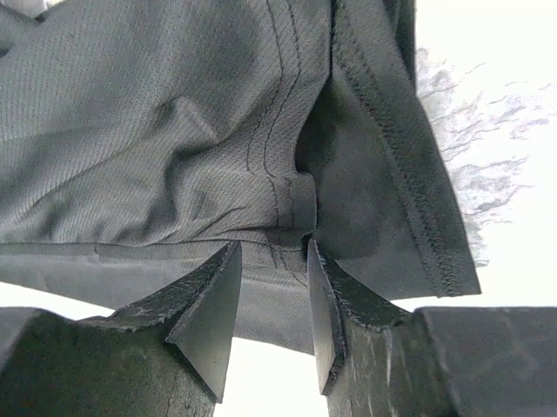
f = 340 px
> What's the depth of the black cloth seen at [173, 130] in this frame?
1) 0.235 metres 2) 0.140 metres 3) 0.083 metres
2
> Does the end effector have to travel left to line up with the black cloth seen at [173, 130]?
1) Yes 2) No
1
